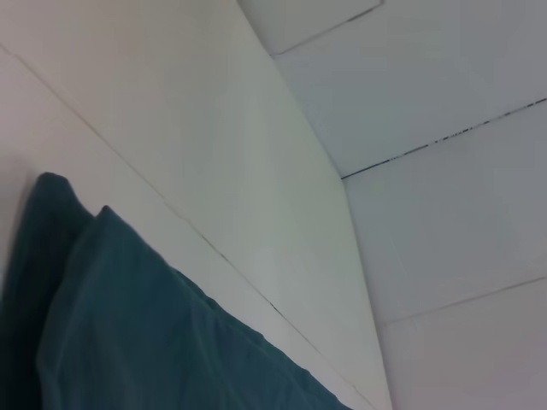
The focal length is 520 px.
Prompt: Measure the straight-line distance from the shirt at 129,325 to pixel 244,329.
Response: About 172 mm

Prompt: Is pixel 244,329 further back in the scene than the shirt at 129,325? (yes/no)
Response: Yes

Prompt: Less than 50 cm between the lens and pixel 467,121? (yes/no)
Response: No

